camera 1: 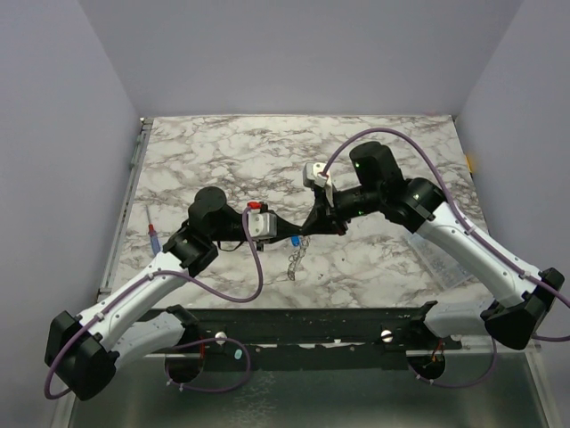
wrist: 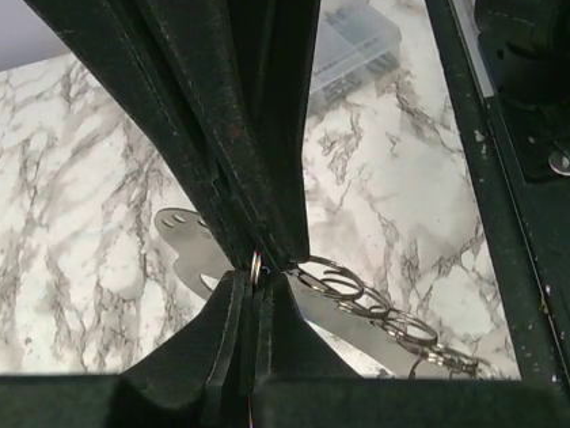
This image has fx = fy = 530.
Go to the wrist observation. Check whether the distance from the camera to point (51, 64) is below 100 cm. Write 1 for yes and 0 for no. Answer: 1
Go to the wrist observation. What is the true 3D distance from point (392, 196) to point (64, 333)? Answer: Approximately 32.4 cm.
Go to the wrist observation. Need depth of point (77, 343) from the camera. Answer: Somewhere near 47.5 cm.
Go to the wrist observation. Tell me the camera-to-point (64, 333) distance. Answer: 48.5 cm from the camera.
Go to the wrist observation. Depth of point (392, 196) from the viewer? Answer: That's 47.4 cm.
